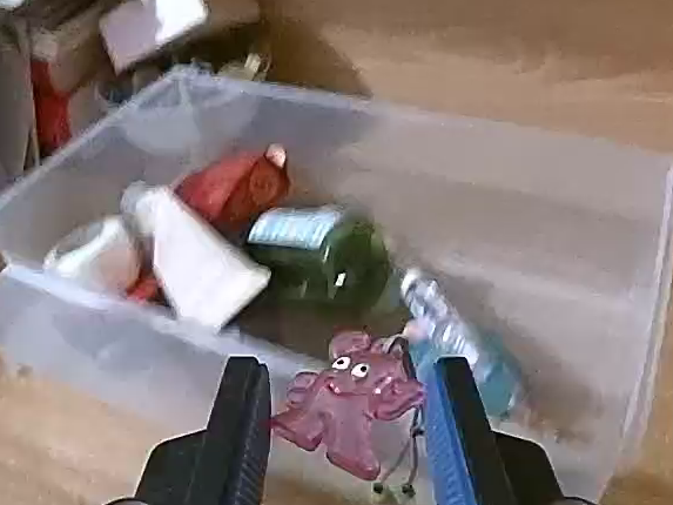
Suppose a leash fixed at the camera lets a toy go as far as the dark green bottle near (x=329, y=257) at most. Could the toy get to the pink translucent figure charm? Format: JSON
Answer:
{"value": "yes"}
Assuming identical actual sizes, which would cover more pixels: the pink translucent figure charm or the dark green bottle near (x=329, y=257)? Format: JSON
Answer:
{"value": "the pink translucent figure charm"}
